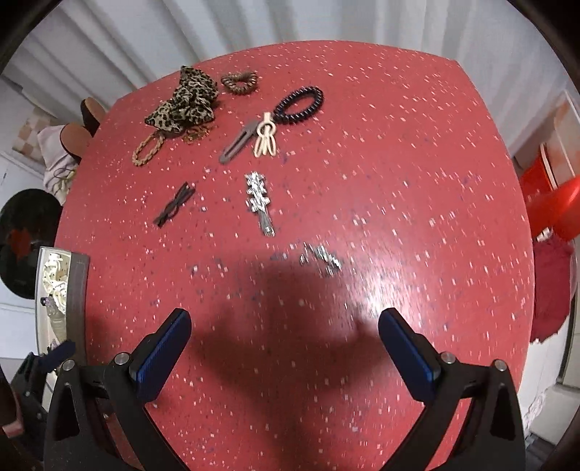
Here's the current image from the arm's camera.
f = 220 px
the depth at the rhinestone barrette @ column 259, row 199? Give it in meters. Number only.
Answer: 0.184
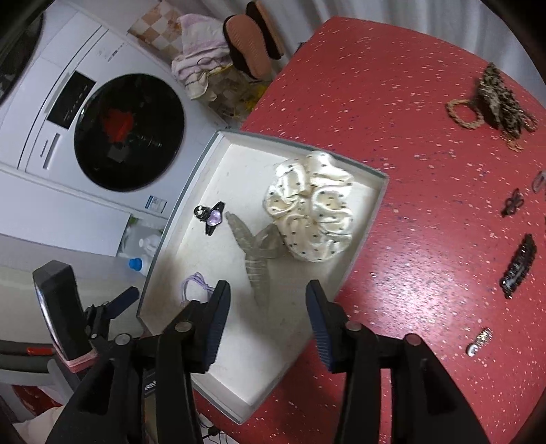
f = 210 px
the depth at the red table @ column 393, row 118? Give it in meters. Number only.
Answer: 0.201
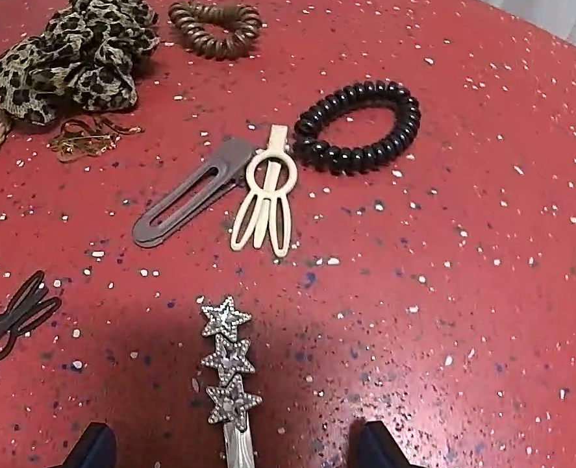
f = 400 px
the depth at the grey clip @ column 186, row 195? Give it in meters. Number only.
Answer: 0.157
